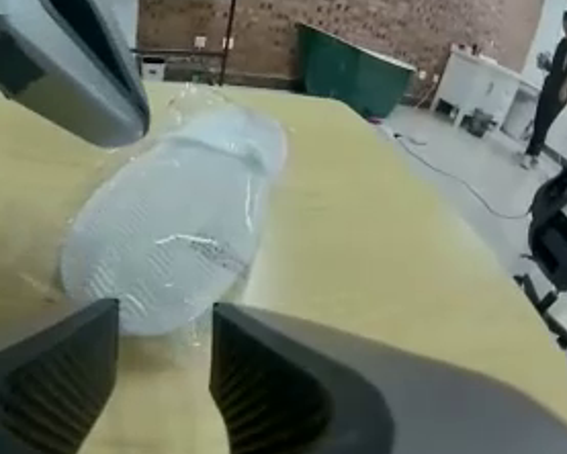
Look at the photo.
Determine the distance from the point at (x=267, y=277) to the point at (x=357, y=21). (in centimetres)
approx. 321.0 centimetres
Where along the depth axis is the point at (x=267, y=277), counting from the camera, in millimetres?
approx. 216 millimetres
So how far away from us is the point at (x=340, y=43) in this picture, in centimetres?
approx. 224.7 centimetres
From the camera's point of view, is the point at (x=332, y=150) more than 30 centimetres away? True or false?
true
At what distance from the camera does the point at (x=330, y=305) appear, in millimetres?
approx. 217 millimetres
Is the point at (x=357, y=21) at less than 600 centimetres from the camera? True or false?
true
